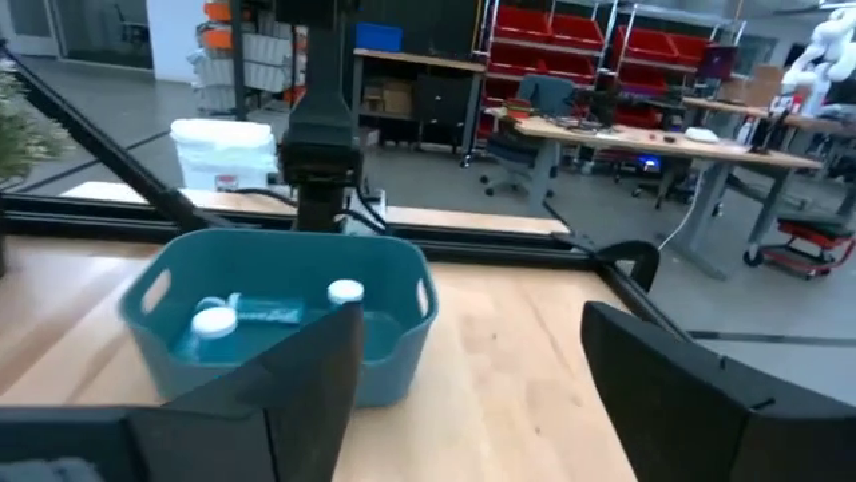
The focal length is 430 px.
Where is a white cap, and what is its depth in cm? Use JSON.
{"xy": [345, 288], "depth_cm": 34.0}
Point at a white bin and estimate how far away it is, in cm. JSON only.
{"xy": [228, 147], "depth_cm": 197.7}
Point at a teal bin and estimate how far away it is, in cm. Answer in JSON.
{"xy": [274, 265], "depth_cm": 38.6}
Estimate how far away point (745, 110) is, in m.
2.901
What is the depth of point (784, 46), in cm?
438.3
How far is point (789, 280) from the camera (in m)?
2.817
